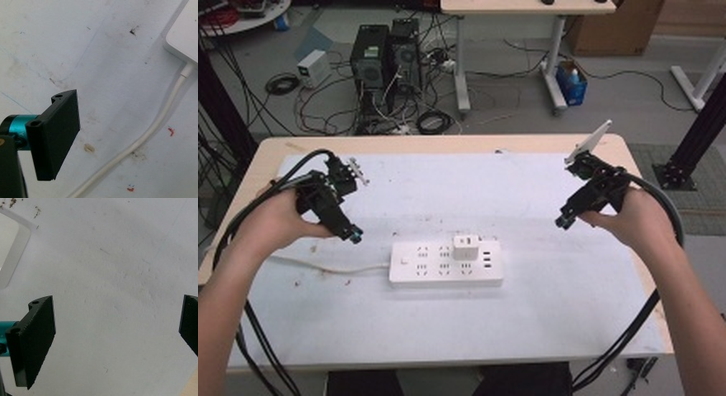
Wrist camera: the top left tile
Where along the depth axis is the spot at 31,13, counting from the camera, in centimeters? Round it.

26 centimeters

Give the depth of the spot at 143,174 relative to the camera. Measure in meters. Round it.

0.23 meters

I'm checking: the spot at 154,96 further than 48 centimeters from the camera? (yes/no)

no

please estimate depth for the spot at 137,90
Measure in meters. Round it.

0.23 meters

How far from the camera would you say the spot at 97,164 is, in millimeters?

250 millimeters

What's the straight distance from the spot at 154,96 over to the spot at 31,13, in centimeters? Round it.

20 centimeters

